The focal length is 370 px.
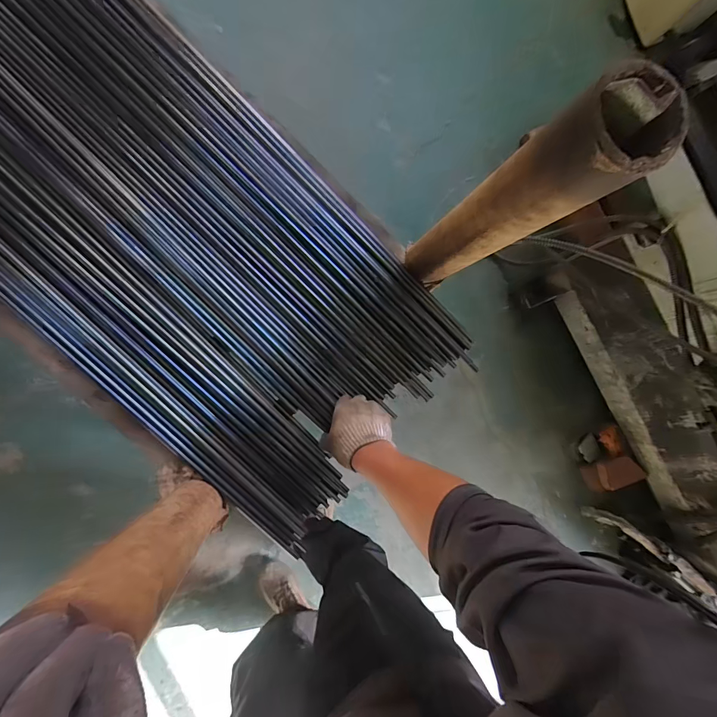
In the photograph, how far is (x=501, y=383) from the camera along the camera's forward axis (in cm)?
152.9

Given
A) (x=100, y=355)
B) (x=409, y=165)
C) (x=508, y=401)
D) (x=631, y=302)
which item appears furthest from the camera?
(x=508, y=401)

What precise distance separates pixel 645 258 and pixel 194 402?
51.73 inches

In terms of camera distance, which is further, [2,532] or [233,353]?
[2,532]

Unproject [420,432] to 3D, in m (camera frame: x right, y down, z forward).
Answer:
(0.217, 0.256, 1.307)

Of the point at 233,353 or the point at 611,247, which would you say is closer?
the point at 233,353

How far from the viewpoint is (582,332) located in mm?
1360

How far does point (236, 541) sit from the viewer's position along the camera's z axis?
1184 mm

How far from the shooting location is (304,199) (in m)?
0.698

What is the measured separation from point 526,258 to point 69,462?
163.4cm

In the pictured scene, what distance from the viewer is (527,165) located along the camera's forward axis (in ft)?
1.197

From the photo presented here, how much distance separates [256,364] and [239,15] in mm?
1382

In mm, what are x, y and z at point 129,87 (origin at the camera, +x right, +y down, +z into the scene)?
(-401, -475, 657)

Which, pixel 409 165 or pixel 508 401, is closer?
pixel 409 165

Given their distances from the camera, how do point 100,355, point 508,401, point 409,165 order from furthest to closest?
point 508,401, point 409,165, point 100,355

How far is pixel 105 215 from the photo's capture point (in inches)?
25.39

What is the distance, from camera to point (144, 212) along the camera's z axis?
656mm

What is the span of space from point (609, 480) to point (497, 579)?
4.467ft

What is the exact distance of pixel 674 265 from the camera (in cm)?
109.6

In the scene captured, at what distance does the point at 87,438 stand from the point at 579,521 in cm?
175.9

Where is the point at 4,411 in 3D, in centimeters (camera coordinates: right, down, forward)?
(-105.1, 15.8, 111.4)

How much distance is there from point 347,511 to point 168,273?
933 millimetres

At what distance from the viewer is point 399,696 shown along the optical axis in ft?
1.394
